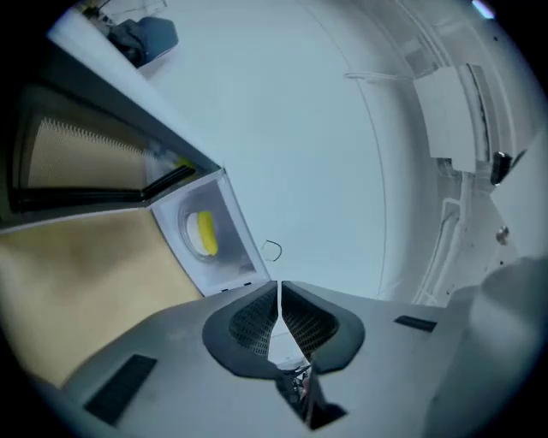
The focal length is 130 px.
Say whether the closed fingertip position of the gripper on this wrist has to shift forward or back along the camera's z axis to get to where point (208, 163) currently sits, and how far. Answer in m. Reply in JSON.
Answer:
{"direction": "forward", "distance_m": 0.089}

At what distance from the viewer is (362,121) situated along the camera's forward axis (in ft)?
2.373

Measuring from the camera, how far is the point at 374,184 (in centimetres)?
87.7

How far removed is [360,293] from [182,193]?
5.667ft

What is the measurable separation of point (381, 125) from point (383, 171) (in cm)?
39.5

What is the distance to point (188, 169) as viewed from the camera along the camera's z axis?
0.631 feet

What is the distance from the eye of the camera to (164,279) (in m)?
0.239

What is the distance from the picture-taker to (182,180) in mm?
210

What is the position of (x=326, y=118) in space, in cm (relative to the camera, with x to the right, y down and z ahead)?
(33.4, -65.5, 69.2)

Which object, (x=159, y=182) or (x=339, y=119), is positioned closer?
(x=159, y=182)

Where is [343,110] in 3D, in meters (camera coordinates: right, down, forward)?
(0.475, -0.752, 0.686)

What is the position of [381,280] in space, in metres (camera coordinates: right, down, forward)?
(1.272, 0.751, 1.209)

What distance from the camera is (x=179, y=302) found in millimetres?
249

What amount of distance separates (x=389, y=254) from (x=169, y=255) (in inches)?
69.80

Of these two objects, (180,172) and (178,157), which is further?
(180,172)

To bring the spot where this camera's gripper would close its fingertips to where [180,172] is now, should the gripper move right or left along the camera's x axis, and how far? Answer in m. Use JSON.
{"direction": "left", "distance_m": 0.175}

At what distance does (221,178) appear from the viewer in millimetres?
257

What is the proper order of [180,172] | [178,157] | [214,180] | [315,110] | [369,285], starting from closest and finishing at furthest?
[178,157], [180,172], [214,180], [315,110], [369,285]

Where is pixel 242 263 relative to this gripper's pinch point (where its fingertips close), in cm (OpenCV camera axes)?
(-9.8, 7.2, 22.6)

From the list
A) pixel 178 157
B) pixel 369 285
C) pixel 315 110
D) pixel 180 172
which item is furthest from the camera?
pixel 369 285

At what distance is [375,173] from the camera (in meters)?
0.854

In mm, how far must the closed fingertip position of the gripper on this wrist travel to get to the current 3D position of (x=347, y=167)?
943

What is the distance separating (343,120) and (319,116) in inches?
7.48

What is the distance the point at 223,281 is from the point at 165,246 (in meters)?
0.185

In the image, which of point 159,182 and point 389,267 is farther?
point 389,267

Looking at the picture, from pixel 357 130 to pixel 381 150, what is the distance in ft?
0.959

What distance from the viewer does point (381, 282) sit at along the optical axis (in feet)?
4.020
